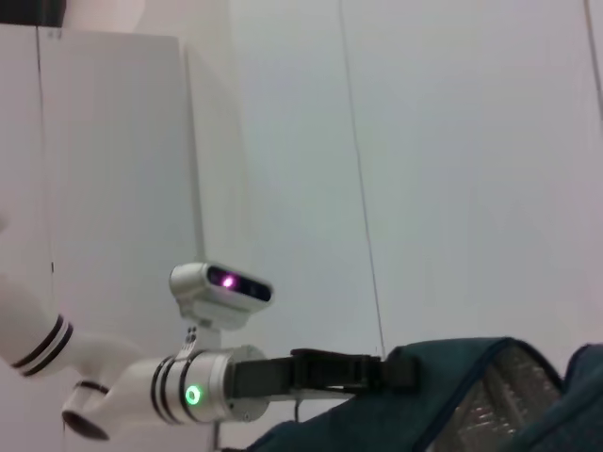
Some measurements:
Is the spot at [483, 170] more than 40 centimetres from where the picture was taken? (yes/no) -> Yes.
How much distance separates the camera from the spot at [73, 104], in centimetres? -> 140 centimetres.
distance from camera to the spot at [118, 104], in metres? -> 1.44 metres.
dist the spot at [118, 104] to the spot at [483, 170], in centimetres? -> 109 centimetres.
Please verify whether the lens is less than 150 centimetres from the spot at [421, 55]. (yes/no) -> Yes.
